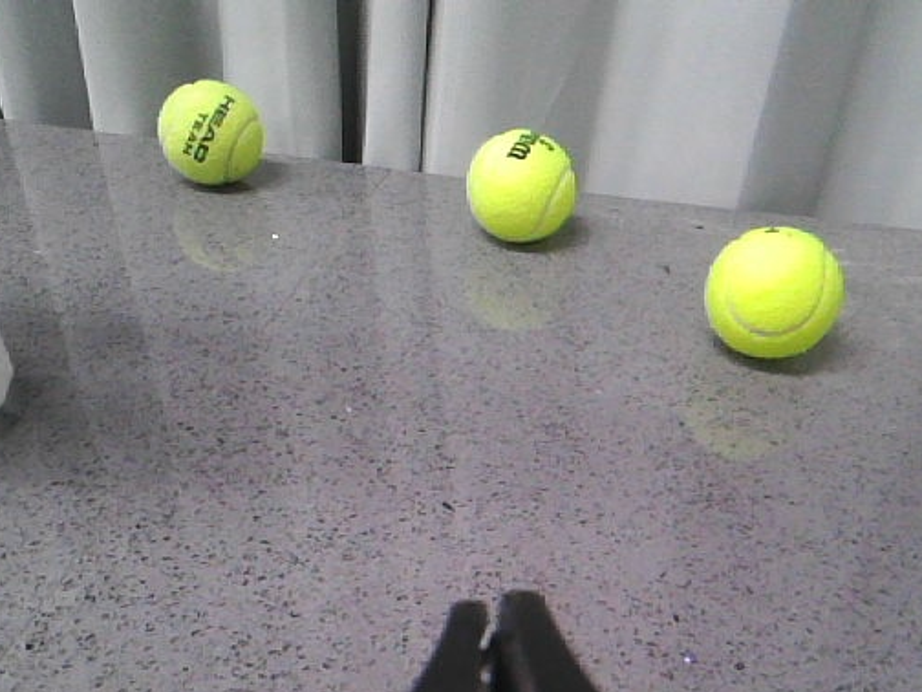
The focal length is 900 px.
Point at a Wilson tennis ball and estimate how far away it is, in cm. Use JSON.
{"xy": [524, 187], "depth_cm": 53.7}
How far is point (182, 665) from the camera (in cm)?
29.2
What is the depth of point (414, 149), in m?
0.67
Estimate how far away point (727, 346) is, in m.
0.49
